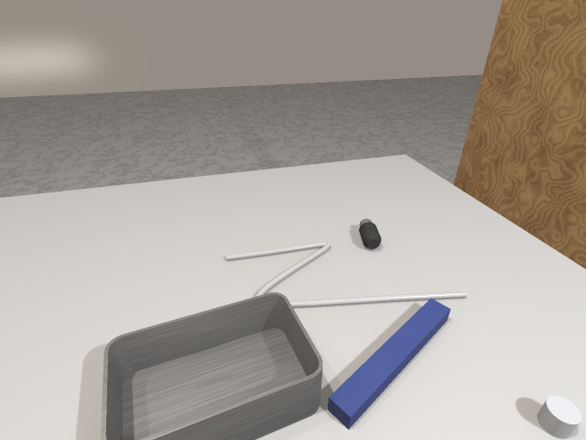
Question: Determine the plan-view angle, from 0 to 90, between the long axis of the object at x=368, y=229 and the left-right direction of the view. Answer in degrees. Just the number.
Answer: 89

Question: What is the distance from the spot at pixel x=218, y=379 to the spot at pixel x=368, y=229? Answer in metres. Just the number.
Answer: 0.218

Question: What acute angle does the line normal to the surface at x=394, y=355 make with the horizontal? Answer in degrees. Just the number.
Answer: 90

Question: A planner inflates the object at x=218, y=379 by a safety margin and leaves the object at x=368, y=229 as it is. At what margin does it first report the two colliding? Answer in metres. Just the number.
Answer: 0.140

